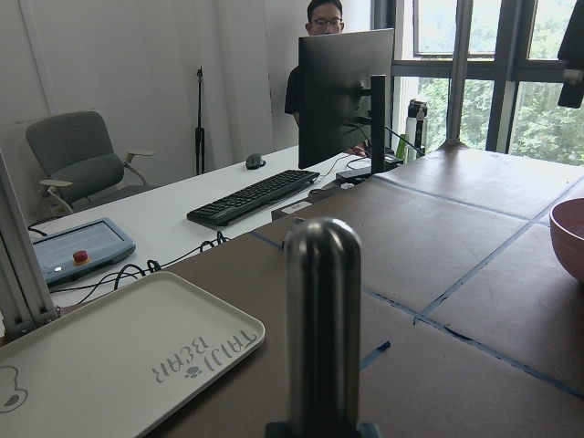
Q: how far away is the surface at x=227, y=279 from the camera in this shot
A: Approximately 70.9 cm
Q: How far off is the surface at x=379, y=262 from whoever took this picture?
A: Approximately 72.7 cm
Q: Roughly how far is the surface at x=227, y=279 from the surface at x=312, y=266 in the actual scene?
A: Approximately 62.3 cm
Q: How far is the surface at x=464, y=379 from the surface at x=379, y=262?
A: Approximately 27.2 cm
Q: What's the camera's distance to the surface at x=470, y=321?
A: Approximately 57.3 cm
Q: From where the camera stands, is the surface at x=485, y=260 or the surface at x=464, y=379 closer?
A: The surface at x=464, y=379
Q: How far from the camera would you say the surface at x=314, y=245 is?
A: Approximately 10.3 cm
Q: From the camera, how far is the surface at x=312, y=266?
A: Approximately 10.2 cm
